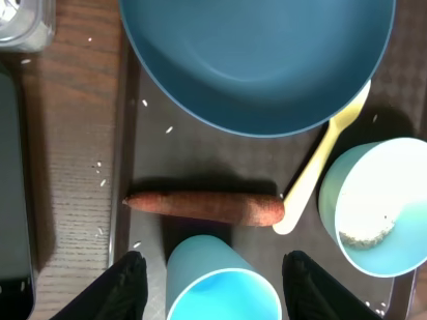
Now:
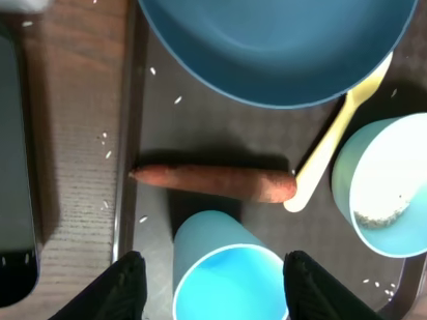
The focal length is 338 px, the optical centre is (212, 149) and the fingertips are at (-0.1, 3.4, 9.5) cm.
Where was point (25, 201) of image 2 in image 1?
[21, 229]
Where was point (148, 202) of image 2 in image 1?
[142, 228]
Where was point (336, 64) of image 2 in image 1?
[318, 93]
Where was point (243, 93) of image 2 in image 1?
[229, 124]
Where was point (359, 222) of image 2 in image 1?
[346, 243]
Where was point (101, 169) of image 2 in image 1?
[95, 197]
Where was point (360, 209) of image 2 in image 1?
[346, 230]
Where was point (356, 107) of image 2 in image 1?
[338, 132]
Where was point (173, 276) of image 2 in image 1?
[166, 300]
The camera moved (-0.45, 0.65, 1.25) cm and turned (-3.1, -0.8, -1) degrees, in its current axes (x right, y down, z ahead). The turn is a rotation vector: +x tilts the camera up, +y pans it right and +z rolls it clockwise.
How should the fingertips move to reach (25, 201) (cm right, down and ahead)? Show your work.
Same point in image 1: (21, 229)
Lens distortion: small
Corrected for the turn = (21, 229) rotated by (3.1, 0.8, 1) degrees = (28, 206)
Shift in y = 206 - 201 = 5 px, too small to triangulate
Depth by eye ~ 24.5 cm
Right of the camera = (x - centre x) * depth / focal length = (25 - 212) * 24.5 / 338 = -13.6 cm
Down from the camera = (y - centre y) * depth / focal length = (201 - 149) * 24.5 / 338 = 3.8 cm
From the fingertips = (right, down, depth) - fingertips = (-13.6, 3.8, 24.5) - (-0.1, 3.4, 9.5) = (-13.5, 0.4, 15.0) cm
If I closed now, would that point be between the fingertips? no
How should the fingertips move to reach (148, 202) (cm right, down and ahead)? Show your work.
Same point in image 1: (142, 228)
Lens distortion: small
Corrected for the turn = (142, 228) rotated by (3.1, 0.8, 1) degrees = (146, 208)
Shift in y = 208 - 202 = 6 px, too small to triangulate
Depth by eye ~ 26.6 cm
Right of the camera = (x - centre x) * depth / focal length = (148 - 212) * 26.6 / 338 = -5.0 cm
Down from the camera = (y - centre y) * depth / focal length = (202 - 149) * 26.6 / 338 = 4.2 cm
From the fingertips = (right, down, depth) - fingertips = (-5.0, 4.2, 26.6) - (-0.1, 3.4, 9.5) = (-4.9, 0.8, 17.1) cm
If I closed now, would that point be between the fingertips? no
